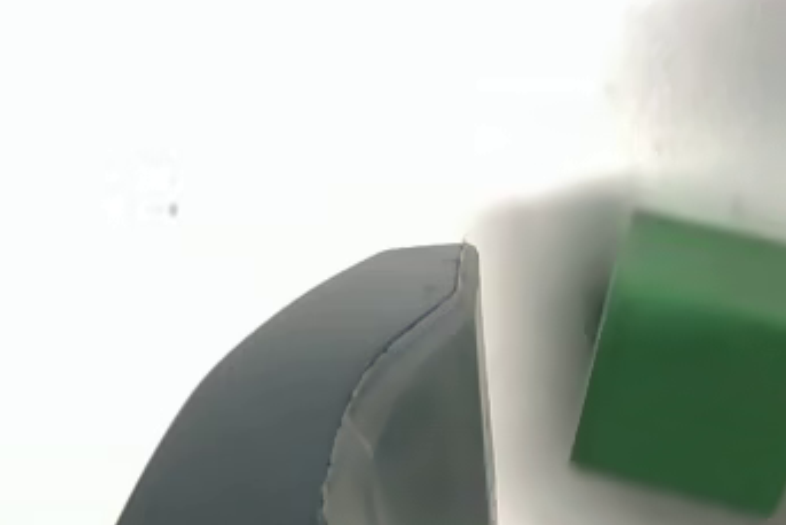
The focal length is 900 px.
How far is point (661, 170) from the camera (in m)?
0.182
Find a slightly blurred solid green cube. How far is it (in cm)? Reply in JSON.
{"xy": [709, 361], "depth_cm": 15.4}
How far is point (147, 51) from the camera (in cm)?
19.9
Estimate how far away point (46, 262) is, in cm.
23.4
